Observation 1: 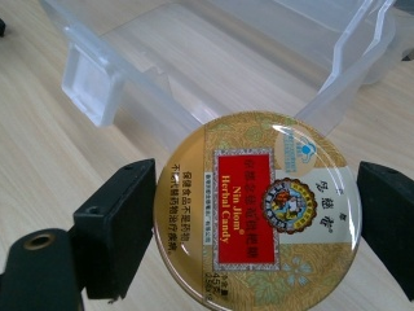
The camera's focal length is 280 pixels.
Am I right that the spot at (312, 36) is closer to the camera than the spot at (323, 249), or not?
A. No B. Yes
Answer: A.
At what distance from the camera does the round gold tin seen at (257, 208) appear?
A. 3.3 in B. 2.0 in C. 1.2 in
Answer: A.
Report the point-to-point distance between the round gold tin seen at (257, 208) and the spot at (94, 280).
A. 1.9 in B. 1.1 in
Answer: A.
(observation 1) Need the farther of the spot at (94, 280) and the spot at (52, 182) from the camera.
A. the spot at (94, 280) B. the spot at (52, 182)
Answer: B.
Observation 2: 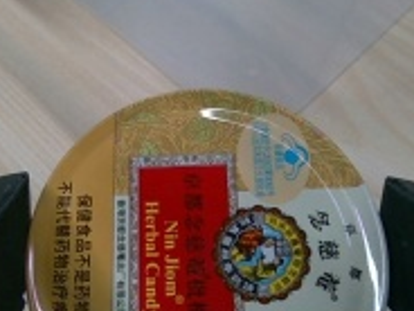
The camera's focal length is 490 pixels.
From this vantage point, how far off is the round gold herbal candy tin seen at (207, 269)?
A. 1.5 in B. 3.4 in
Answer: B.
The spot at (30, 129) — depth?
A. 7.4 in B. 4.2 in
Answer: A.
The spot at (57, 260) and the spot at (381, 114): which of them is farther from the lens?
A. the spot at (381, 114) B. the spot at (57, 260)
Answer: A.
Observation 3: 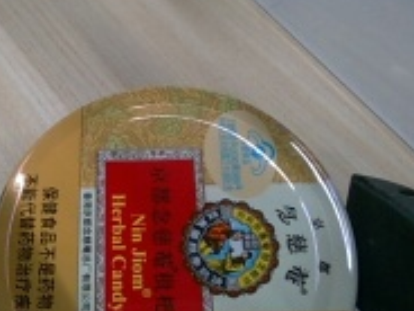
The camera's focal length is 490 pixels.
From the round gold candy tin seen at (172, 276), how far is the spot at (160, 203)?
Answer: 0.6 in.
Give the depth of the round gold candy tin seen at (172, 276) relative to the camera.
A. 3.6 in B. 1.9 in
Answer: A.
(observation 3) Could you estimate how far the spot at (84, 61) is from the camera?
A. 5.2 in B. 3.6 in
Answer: A.
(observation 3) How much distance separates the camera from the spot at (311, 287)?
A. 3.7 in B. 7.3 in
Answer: A.
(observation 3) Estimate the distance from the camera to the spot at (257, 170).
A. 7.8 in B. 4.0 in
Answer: B.
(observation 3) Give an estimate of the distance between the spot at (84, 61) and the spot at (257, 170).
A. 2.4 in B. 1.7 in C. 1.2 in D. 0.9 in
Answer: A.
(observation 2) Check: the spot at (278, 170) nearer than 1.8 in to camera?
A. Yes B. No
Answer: B.
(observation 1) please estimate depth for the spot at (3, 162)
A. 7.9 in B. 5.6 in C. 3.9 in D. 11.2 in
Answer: D.
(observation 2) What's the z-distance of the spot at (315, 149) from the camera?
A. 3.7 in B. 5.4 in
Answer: A.
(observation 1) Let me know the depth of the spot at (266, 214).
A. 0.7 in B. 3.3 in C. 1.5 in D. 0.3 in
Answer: B.
